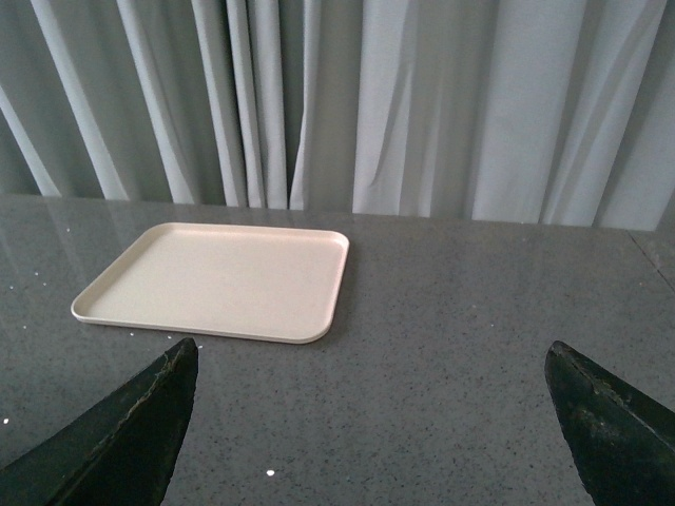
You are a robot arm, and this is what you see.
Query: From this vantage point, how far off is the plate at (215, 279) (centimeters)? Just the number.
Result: 53.6
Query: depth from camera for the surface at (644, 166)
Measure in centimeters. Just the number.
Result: 56.7
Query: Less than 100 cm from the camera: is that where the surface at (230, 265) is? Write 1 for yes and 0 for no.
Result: 1
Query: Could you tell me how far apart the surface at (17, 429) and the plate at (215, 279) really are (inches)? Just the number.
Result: 9.7
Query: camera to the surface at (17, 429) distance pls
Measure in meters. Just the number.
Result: 0.356
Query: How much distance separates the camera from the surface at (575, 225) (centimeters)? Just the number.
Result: 63.2
